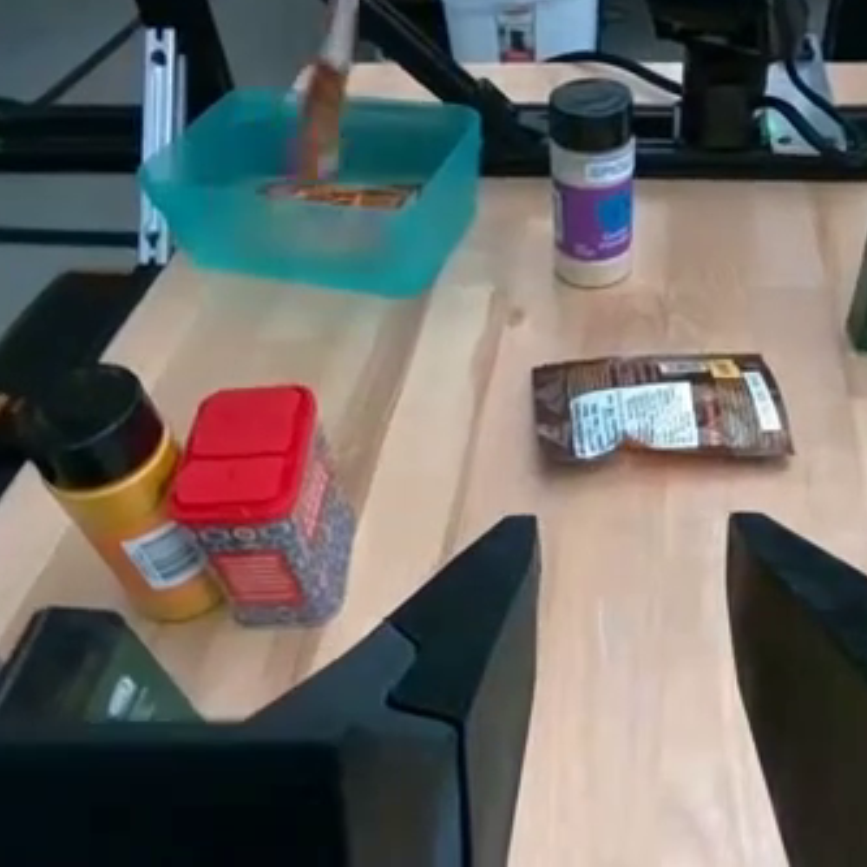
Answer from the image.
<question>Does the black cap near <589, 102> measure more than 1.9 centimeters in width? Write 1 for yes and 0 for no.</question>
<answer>1</answer>
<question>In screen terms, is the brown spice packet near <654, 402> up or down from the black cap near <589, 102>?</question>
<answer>down</answer>
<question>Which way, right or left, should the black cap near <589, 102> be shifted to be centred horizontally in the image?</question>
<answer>left</answer>
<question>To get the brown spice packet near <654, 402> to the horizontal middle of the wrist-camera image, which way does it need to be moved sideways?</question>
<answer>left</answer>
